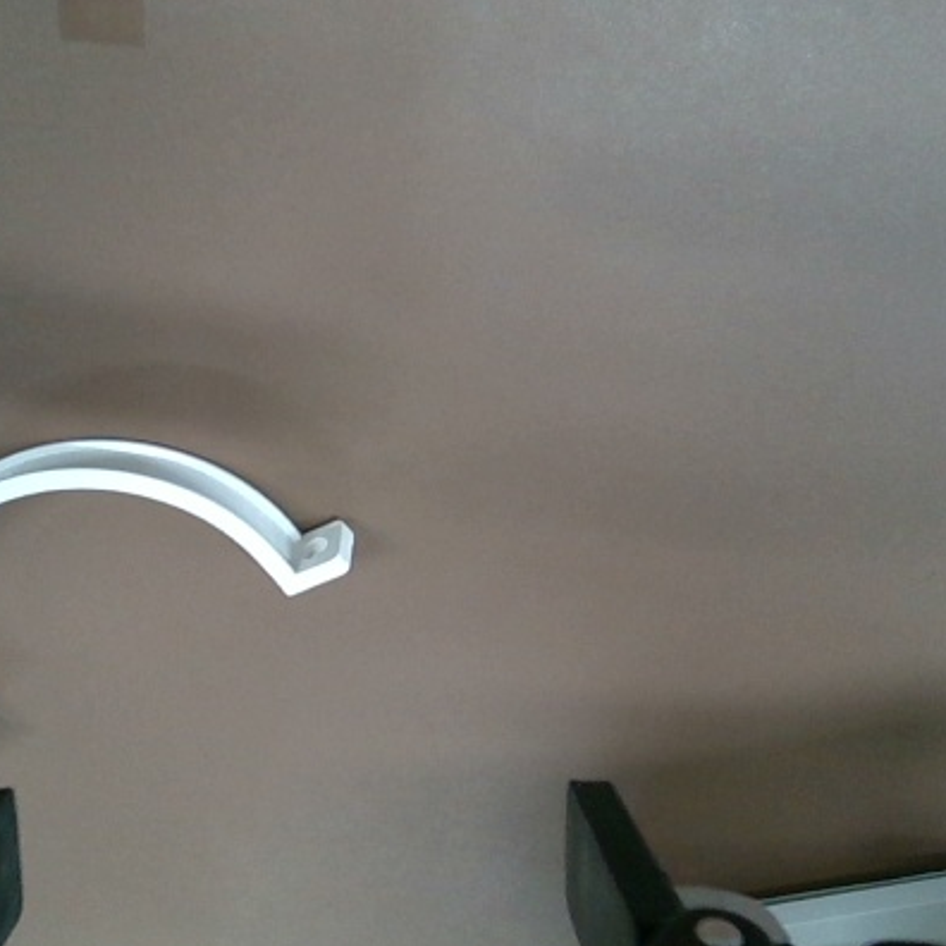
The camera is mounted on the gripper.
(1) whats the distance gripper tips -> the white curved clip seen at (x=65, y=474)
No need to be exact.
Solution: 0.17 m
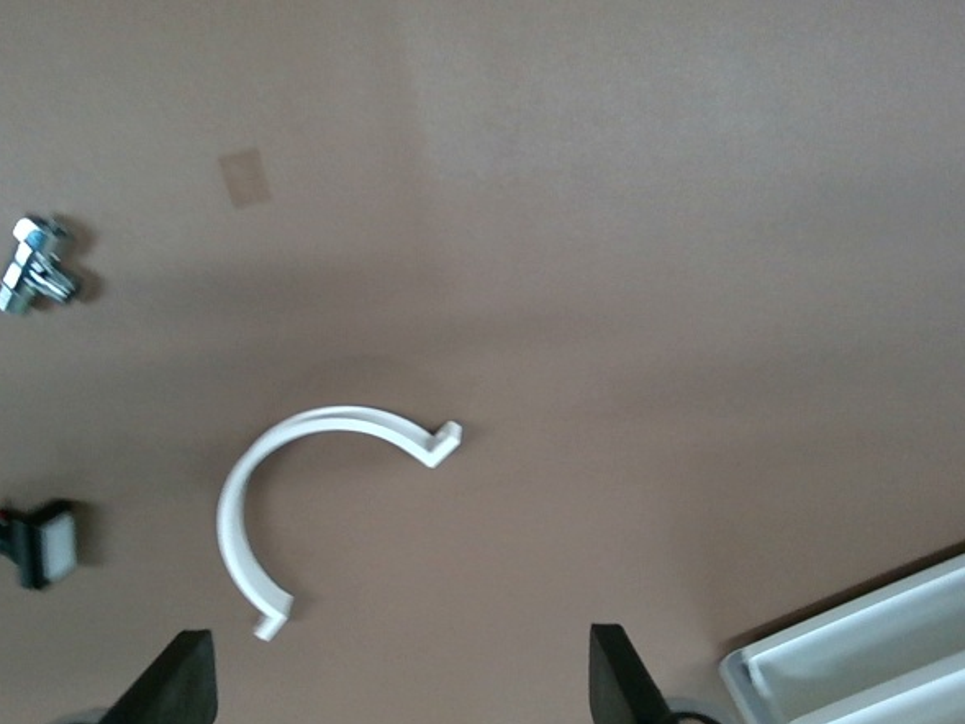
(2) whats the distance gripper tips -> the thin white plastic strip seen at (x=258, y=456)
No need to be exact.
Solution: 0.25 m
